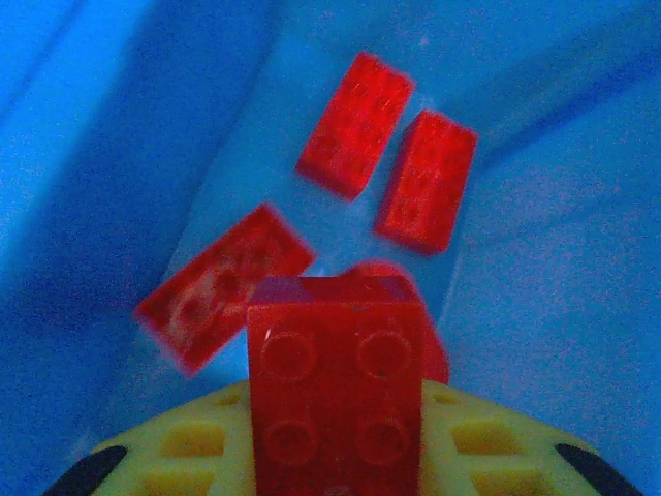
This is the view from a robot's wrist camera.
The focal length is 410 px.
Next: point (269, 236) or point (21, 23), which is closer to the camera?
A: point (269, 236)
B: point (21, 23)
B
What's the distance from my viewpoint to the red brick @ (336, 398)?
A: 0.06 meters
B: 0.15 meters
C: 0.10 meters
A
Check: point (241, 394) nearer than 0.1 meters to camera?
A: Yes
B: No
A
Kindly provide the distance between point (21, 23) and the red brick @ (336, 398).
A: 0.05 meters
B: 0.12 meters
C: 0.08 meters
C
I want to know how far point (408, 275) is from the camera.
A: 0.39 meters
B: 0.28 meters
C: 0.14 meters
D: 0.20 meters
D
what is distance between point (341, 96) and point (574, 331)
A: 0.07 meters
B: 0.02 meters
C: 0.04 meters
D: 0.13 meters
D
